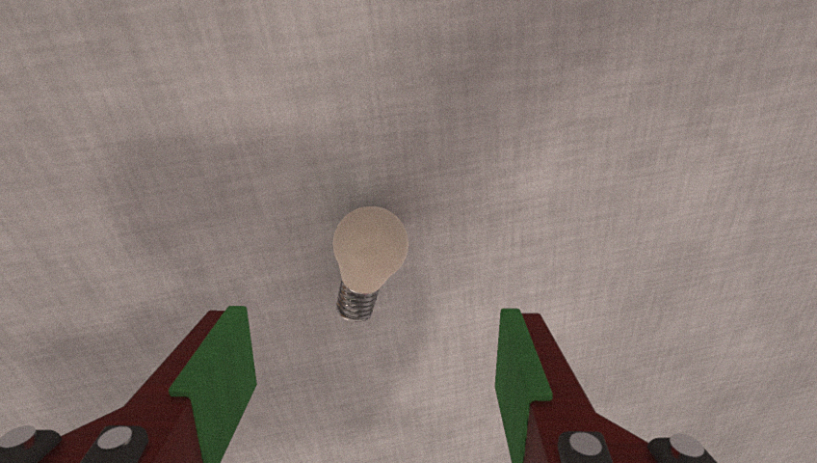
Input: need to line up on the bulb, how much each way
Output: 5 mm to the left, 7 mm up
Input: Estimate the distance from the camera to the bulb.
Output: 154 mm
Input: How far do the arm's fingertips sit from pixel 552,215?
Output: 100 mm
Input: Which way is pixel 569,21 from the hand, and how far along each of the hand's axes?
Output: 56 mm to the right, 75 mm up, 61 mm forward
